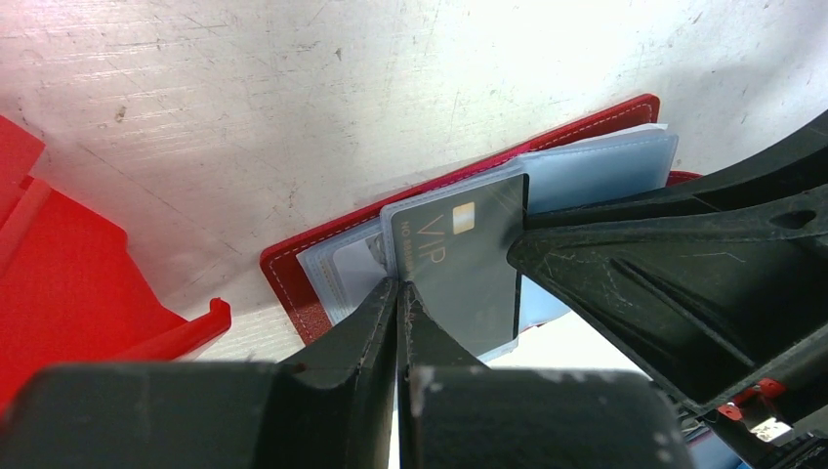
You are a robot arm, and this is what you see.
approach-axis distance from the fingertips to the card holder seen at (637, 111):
6 cm
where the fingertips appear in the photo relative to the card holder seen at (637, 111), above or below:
below
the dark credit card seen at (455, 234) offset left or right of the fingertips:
2 cm right
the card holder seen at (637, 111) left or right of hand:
right
